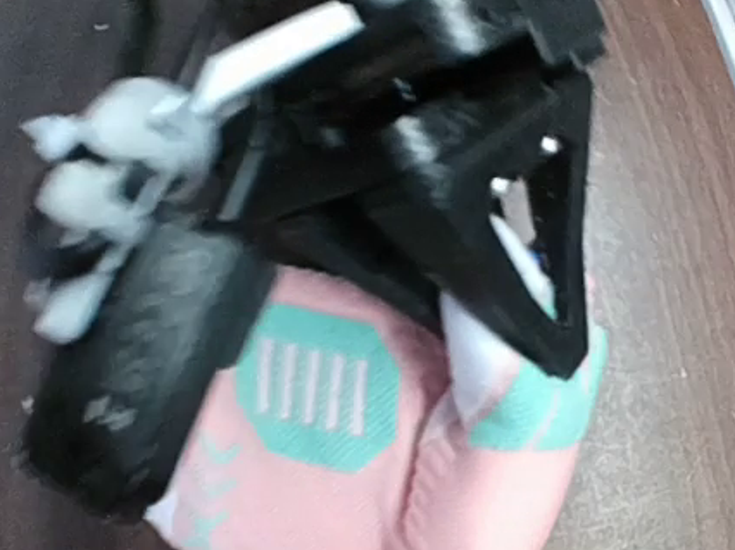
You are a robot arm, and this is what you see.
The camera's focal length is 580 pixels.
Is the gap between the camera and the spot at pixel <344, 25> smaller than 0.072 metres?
No
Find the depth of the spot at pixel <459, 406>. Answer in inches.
6.0 inches
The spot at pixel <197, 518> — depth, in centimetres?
16.2 centimetres
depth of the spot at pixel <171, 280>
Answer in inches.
3.6 inches
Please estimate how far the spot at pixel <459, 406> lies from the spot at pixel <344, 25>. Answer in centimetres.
10.1 centimetres
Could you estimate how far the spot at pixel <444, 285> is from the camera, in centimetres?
12.9 centimetres
